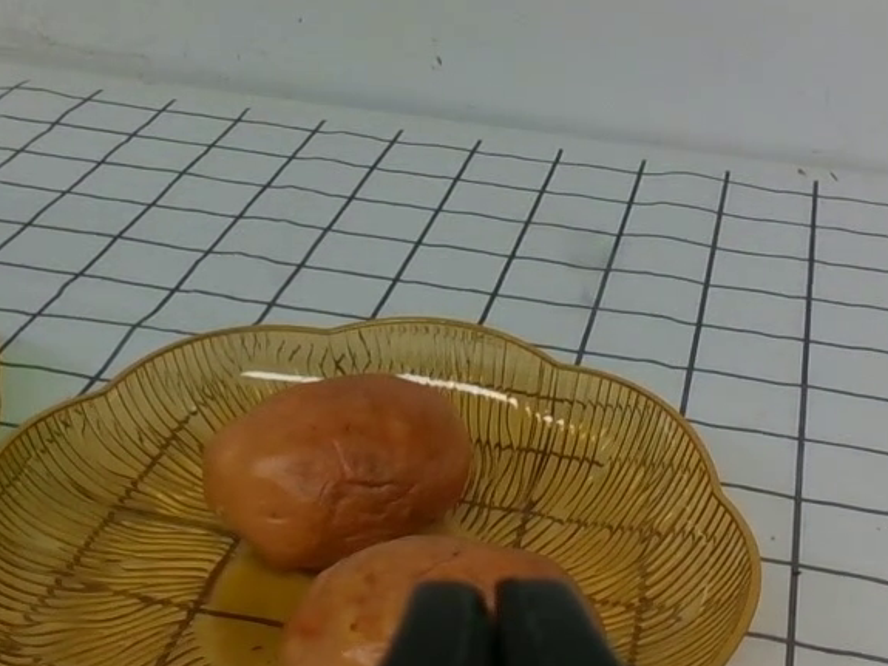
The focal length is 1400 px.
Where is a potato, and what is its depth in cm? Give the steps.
Location: (337, 468)
Opposite edges: (215, 512), (460, 419)
Size in the image = √((460 − 215)² + (512 − 419)²) = 262 px
Actual size ≈ 9.1 cm
Depth = focal length × actual size / size in the image = 1400 × 9.1 / 262 = 48.6 cm
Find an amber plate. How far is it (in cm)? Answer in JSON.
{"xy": [111, 603], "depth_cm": 47.2}
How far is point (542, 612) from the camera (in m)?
0.11
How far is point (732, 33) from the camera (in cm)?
78.6
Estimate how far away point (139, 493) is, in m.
0.52
